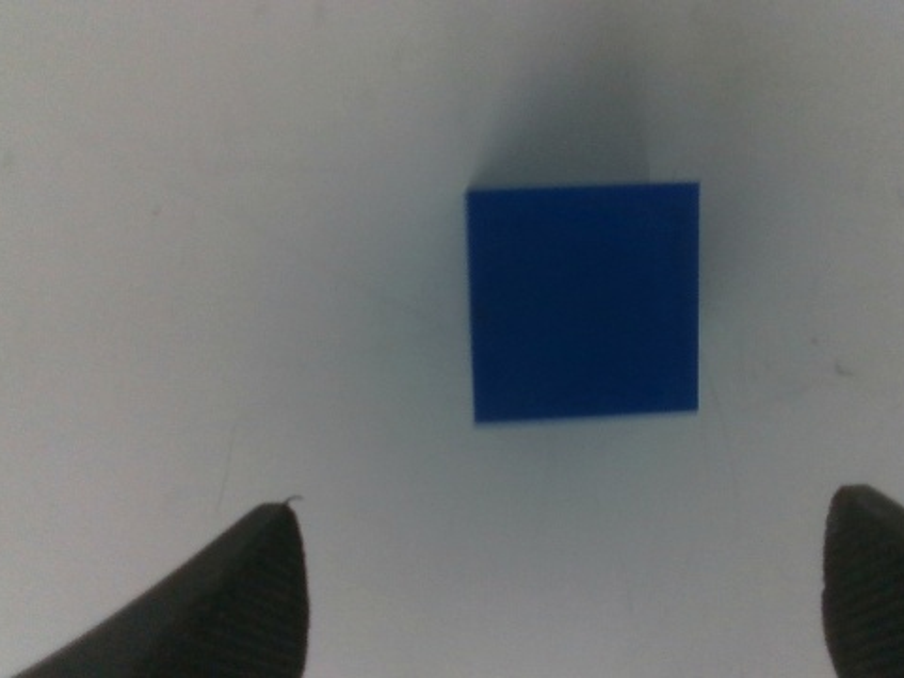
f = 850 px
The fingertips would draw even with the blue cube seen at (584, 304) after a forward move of 7.8 cm.
